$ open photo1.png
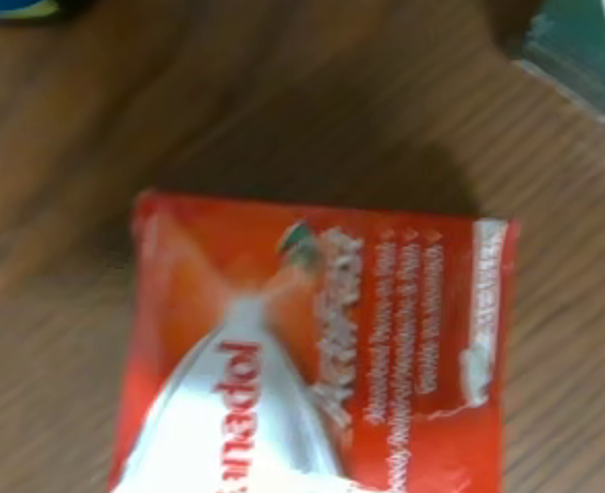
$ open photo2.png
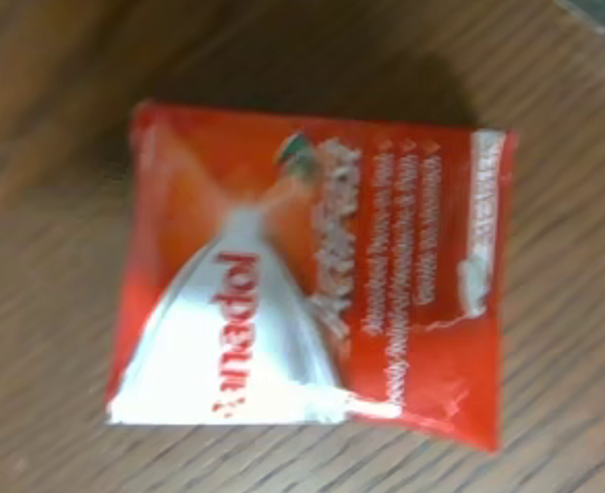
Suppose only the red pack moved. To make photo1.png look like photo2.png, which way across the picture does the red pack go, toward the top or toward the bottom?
toward the top
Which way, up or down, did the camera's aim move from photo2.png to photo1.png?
up
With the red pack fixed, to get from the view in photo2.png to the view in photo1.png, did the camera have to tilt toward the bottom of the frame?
no
